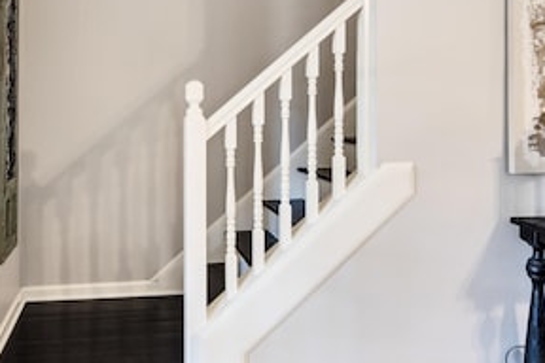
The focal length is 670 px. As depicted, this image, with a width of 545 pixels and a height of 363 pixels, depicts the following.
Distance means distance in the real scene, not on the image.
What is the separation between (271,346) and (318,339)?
198 millimetres

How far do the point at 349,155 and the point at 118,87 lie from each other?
1373 millimetres

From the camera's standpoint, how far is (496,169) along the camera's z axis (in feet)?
9.51

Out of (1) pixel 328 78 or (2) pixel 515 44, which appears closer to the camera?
(2) pixel 515 44

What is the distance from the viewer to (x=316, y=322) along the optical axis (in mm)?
2744

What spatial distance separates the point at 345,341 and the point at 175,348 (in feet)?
2.60

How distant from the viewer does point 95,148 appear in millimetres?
3772

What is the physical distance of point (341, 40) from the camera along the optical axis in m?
2.74

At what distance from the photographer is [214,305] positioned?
2748 mm

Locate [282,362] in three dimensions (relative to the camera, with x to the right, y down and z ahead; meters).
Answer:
(0.04, 0.73, 2.72)

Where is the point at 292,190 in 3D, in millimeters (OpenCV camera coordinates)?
(105, 46, 3767)

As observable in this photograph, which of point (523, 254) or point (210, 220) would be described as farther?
point (210, 220)

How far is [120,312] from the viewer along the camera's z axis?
3.50m

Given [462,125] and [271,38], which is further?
[271,38]

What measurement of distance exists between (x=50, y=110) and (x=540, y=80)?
99.3 inches

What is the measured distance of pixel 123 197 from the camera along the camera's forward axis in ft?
12.6

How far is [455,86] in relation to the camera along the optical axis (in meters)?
2.84

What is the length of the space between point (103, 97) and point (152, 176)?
0.54 meters

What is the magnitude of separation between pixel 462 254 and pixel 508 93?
0.70m

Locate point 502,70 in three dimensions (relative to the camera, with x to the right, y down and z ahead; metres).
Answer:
(0.96, -0.47, 2.87)

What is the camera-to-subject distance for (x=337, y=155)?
9.14ft
